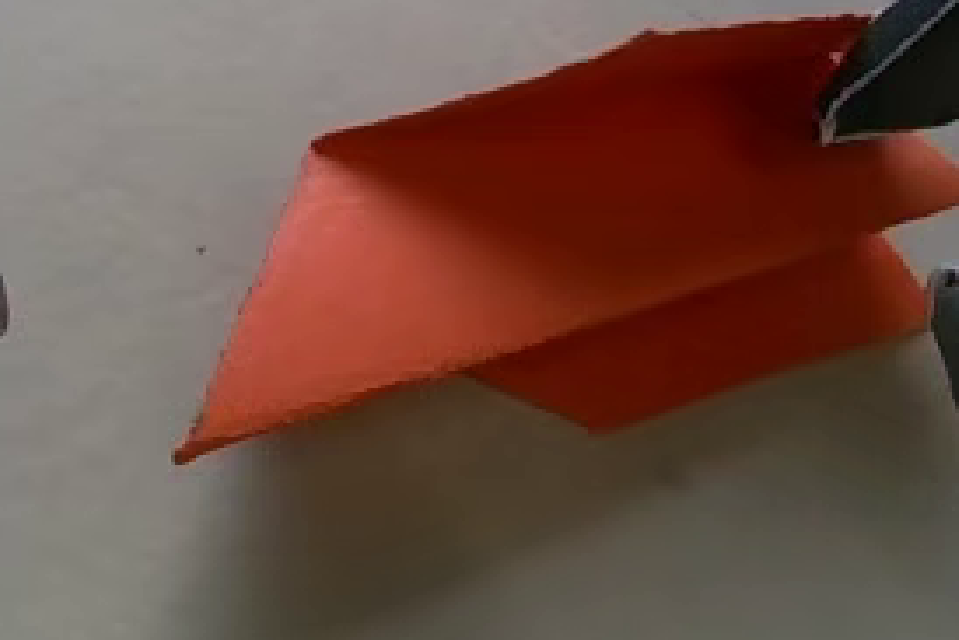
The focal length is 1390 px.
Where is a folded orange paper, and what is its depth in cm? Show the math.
Location: (596, 253)
Edge pixels: (504, 89), (611, 430)
Span in the image = √((611 - 504)² + (430 - 89)²) = 357 px
True span ≈ 5.2 cm
Depth = focal length × true span / span in the image = 1390 × 5.2 / 357 = 20.2 cm
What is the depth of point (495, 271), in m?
0.185
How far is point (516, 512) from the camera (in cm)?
19.1
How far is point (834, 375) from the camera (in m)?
0.222
